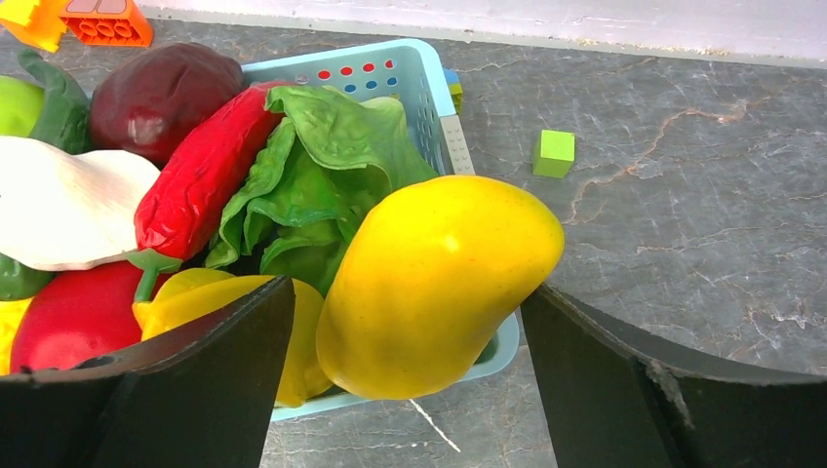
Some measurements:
**Starting your eye at the red fruit @ (78, 326) in the image and moving it to the green cube @ (552, 161), does your gaze move left or right?**
Right.

**If a plate must go to the right of both the red fruit @ (78, 326) and the green cube @ (552, 161) in the image, which one must it go beside, the red fruit @ (78, 326) or the green cube @ (552, 161)?**
The green cube.

**At a constant speed, which of the red fruit @ (78, 326) or the green cube @ (552, 161) would the camera reach sooner if heading straight for it?**
The red fruit.

